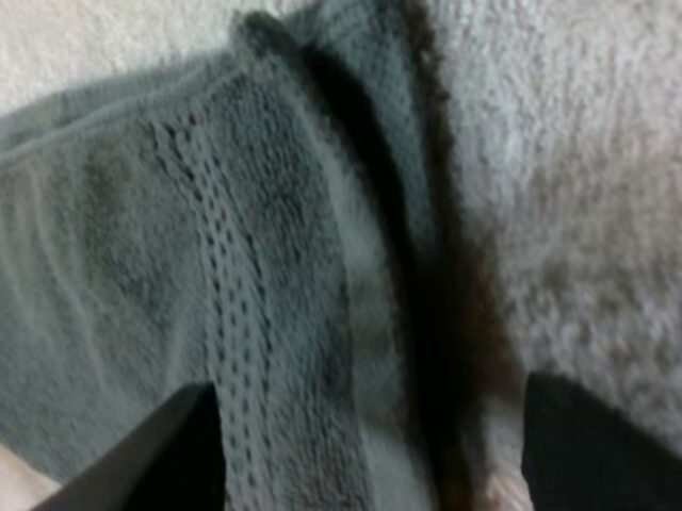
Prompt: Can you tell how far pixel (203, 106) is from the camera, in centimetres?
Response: 15.3 centimetres

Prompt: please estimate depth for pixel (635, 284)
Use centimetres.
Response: 12.6 centimetres

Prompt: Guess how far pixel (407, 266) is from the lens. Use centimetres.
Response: 13.1 centimetres

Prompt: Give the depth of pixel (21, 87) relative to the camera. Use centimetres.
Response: 31.6 centimetres

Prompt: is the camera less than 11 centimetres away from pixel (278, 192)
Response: nope

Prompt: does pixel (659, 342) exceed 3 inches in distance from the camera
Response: yep

